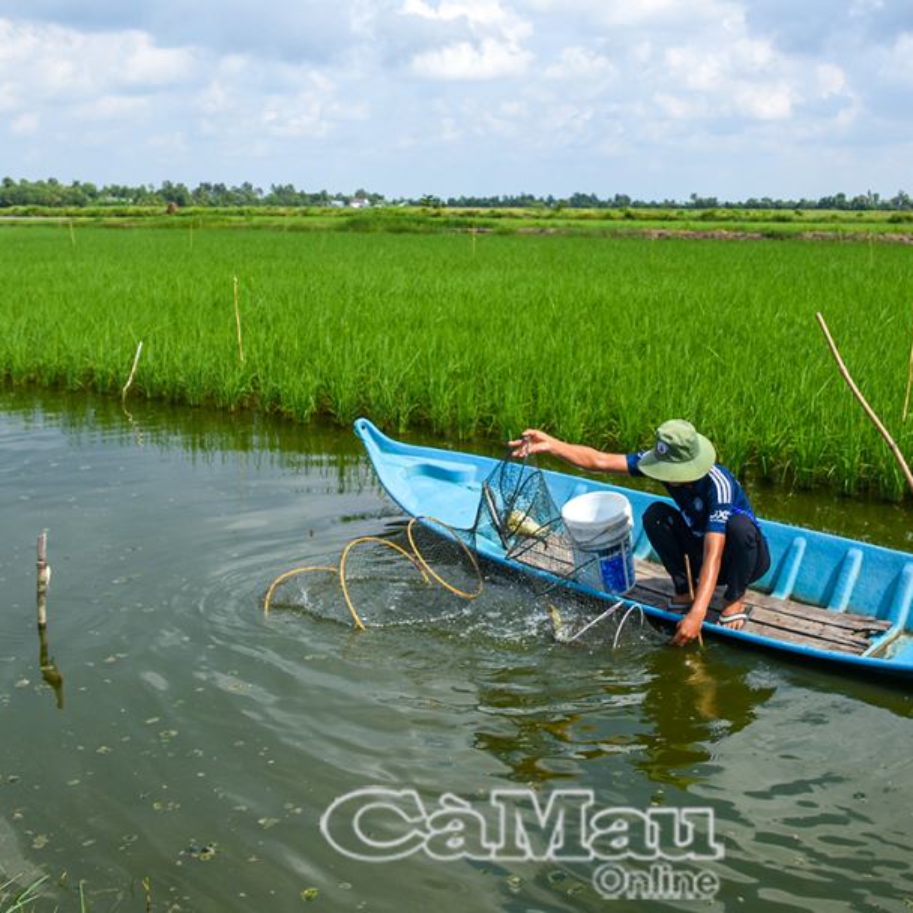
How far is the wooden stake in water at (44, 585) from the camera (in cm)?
380.5
